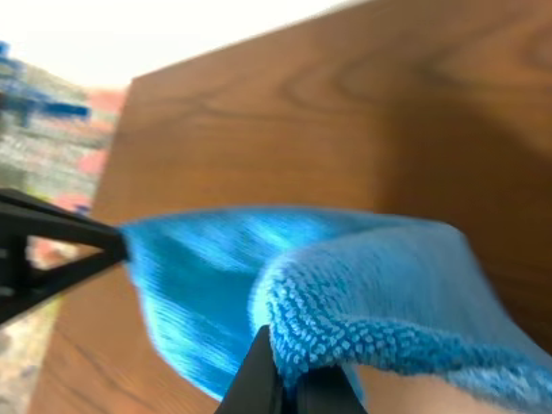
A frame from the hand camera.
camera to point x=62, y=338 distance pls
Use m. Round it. 0.84
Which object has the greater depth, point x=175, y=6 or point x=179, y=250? point x=175, y=6
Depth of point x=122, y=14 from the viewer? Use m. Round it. 0.74
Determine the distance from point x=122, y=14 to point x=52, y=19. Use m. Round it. 0.23
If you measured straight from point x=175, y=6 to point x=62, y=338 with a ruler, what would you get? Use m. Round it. 0.63
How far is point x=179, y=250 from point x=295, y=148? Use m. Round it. 0.29
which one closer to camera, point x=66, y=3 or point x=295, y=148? point x=295, y=148
